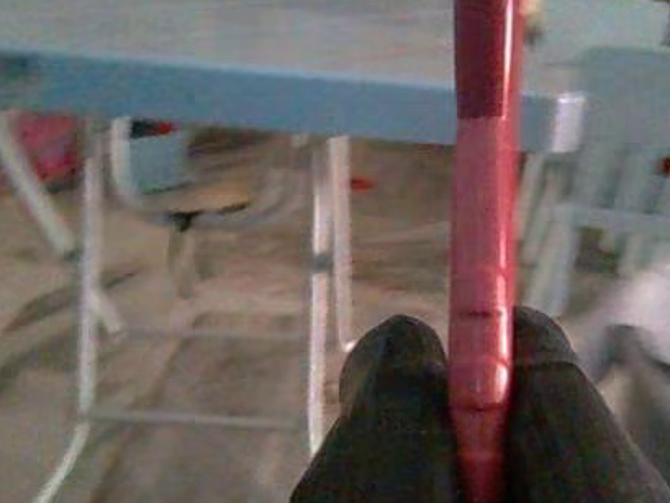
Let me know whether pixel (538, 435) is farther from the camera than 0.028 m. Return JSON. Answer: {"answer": true}
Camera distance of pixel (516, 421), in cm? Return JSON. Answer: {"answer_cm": 6.6}
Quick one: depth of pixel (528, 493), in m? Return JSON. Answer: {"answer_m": 0.060}
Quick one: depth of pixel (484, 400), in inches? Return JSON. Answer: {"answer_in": 2.6}
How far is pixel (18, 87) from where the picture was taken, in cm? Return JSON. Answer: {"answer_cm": 43.5}
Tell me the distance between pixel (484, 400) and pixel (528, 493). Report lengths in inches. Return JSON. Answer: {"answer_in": 0.4}
